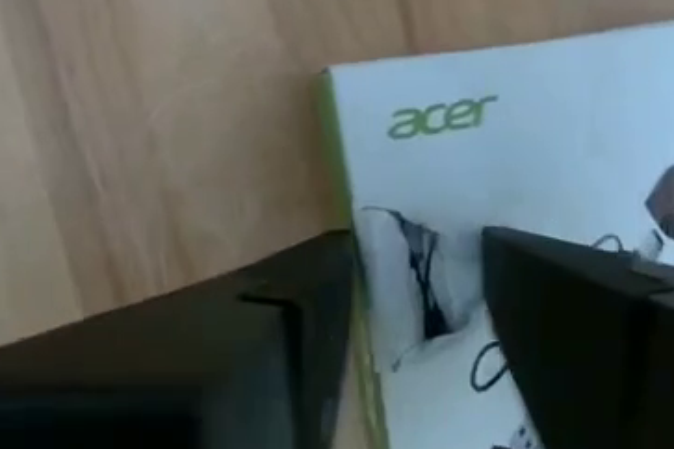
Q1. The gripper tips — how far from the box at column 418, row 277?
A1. 1.6 cm

